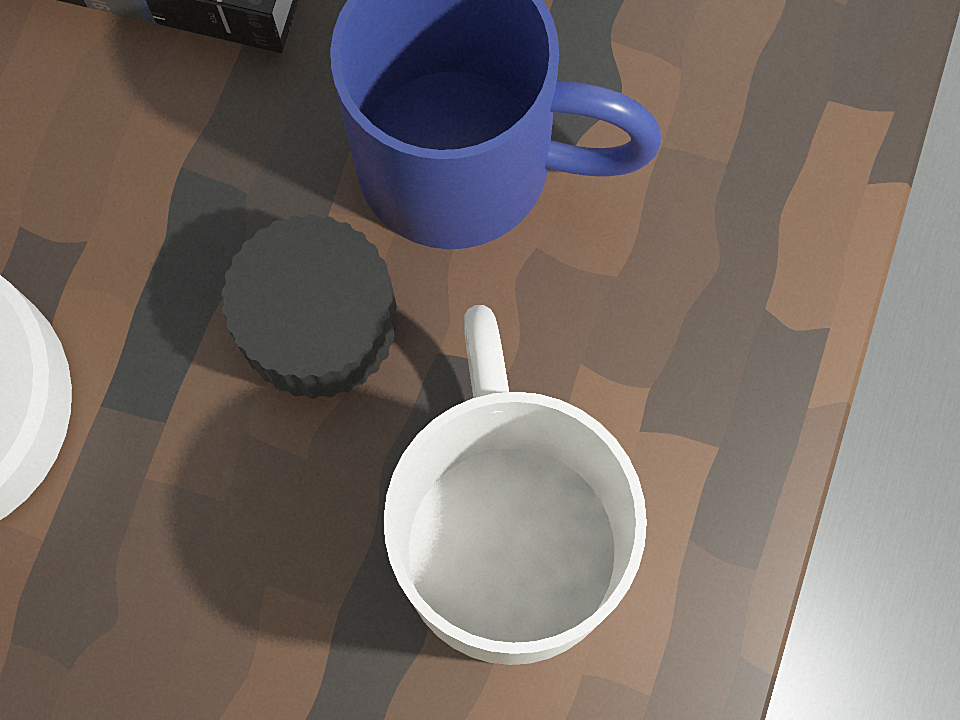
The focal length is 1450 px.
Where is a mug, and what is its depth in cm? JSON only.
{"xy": [513, 517], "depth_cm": 49.5}
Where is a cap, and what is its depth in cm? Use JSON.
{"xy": [311, 306], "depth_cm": 48.5}
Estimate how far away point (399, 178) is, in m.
0.47
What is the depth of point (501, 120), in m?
0.53
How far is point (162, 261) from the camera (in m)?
0.52
